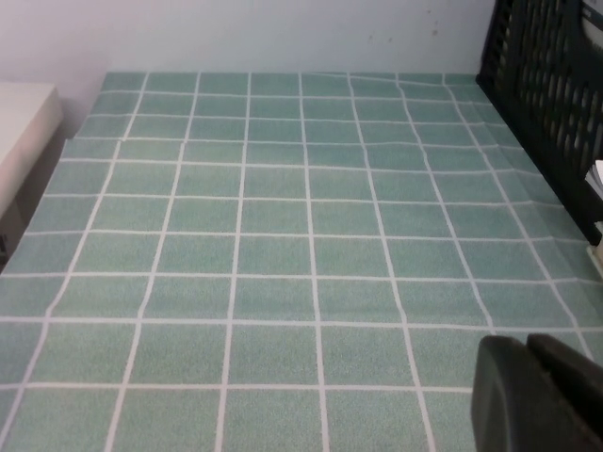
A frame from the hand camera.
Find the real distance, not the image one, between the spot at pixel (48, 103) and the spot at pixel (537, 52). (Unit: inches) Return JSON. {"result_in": 16.9}
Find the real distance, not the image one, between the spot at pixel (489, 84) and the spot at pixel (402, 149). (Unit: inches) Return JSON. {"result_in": 6.1}
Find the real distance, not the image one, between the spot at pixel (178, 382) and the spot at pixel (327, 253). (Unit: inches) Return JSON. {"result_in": 5.2}
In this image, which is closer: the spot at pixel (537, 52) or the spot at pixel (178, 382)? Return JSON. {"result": "spot at pixel (178, 382)"}
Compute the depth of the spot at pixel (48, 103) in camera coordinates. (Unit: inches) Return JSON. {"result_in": 20.7}
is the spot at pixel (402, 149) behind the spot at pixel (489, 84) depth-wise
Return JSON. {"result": false}
